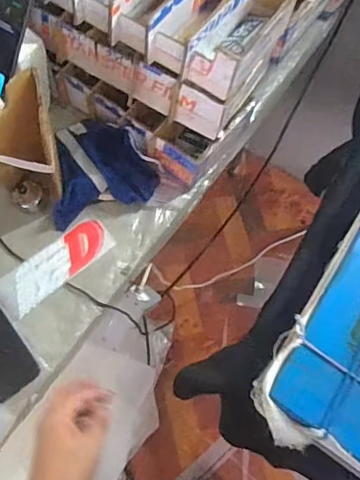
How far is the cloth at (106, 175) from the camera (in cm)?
72.0
